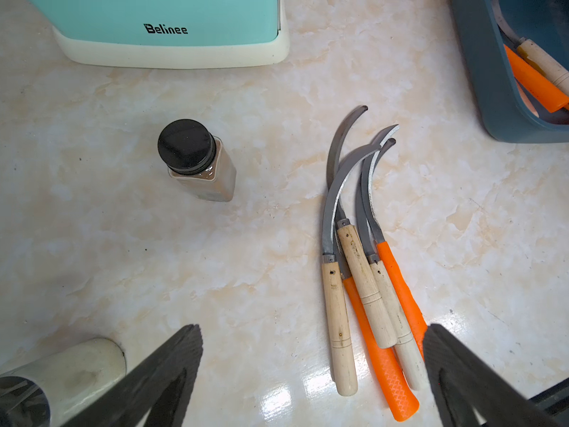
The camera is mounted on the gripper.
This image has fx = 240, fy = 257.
**Looking at this shot, is the spice bottle at [195, 159] on the left side of the fingertips?**
yes

**If the topmost wooden handle at [366, 289] were slid to the spice bottle at [195, 159], which way would it move in the image, down or up?**
up

**The topmost wooden handle at [366, 289] is where the spice bottle at [195, 159] has to end up. Which way does it move, left or right?**
right

**Advancing 2 in: do the gripper fingertips stop short of the spice bottle at [195, 159]?**
yes

**Picture the gripper moving 2 in forward the way it points: would its fingertips end up past the topmost wooden handle at [366, 289]?**
no

